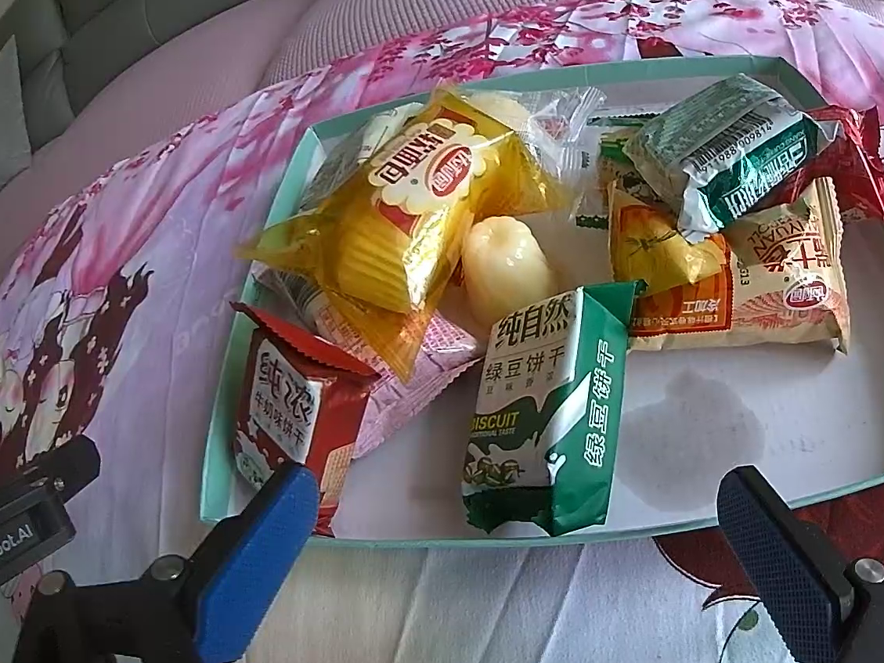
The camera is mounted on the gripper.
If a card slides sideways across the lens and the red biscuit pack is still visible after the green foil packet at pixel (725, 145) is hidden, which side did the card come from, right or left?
right
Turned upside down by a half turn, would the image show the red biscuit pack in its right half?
yes
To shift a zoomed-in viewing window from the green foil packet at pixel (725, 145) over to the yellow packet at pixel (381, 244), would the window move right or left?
left
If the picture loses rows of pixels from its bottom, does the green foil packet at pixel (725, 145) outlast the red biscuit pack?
yes
